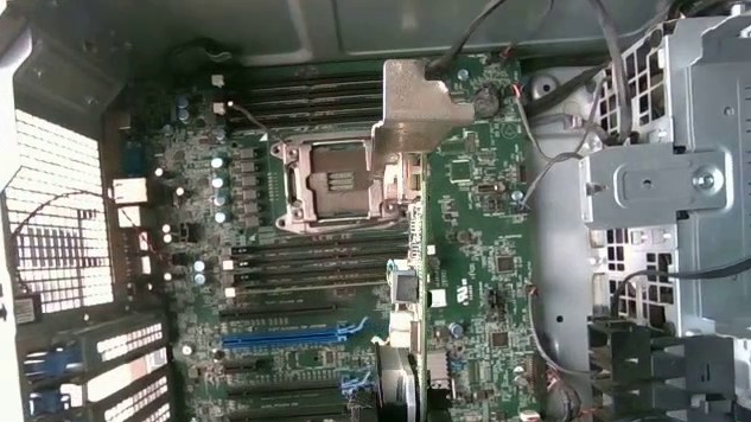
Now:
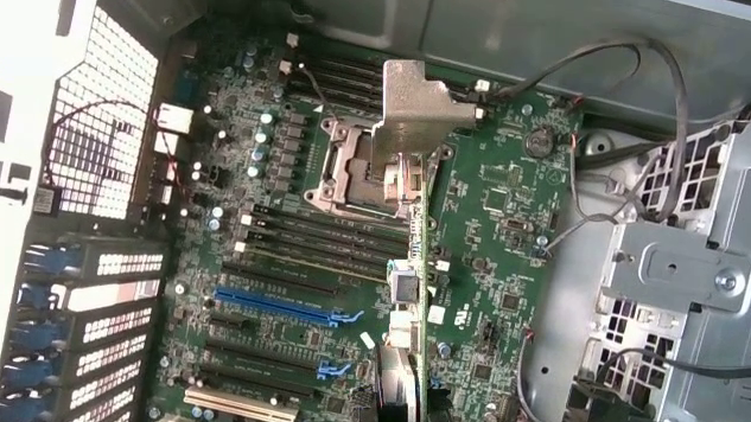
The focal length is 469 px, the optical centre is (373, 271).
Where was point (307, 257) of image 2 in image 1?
[298, 282]
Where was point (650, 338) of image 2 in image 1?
[649, 257]
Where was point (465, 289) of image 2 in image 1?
[458, 265]
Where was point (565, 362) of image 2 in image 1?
[576, 304]
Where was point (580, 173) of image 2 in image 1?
[534, 119]
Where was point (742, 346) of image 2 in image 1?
[738, 238]
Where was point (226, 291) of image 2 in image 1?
[230, 338]
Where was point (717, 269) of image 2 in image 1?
[691, 171]
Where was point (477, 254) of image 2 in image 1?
[459, 228]
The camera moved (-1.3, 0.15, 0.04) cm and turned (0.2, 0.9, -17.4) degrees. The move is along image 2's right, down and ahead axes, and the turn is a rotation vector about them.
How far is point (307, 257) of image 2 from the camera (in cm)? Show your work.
Match in image 1: (298, 282)
Lens distortion: small
Corrected for the turn = (298, 282) rotated by (-0.2, -0.9, 17.4) degrees = (290, 260)
Disparity in x = 290 - 307 = -17 px
Pixels from centre = 290 - 373 = -83 px
Depth = (focal length * move right - pixels from centre * move ahead) / disparity = (469 * (-1.3) - (-83) * 0.04) / (-17) = (-609.7 - (-3.32)) / (-17) = -606.38 / (-17) = 35.7 cm
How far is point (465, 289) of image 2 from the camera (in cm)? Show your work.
Match in image 1: (458, 265)
Lens distortion: small
Corrected for the turn = (458, 265) rotated by (-0.2, -0.9, 17.4) degrees = (448, 291)
Disparity in x = 448 - 465 = -17 px
Pixels from centre = 448 - 373 = 75 px
Depth = (focal length * move right - pixels from centre * move ahead) / disparity = (469 * (-1.3) - 75 * 0.04) / (-17) = (-609.7 - 3) / (-17) = -612.7 / (-17) = 36.0 cm
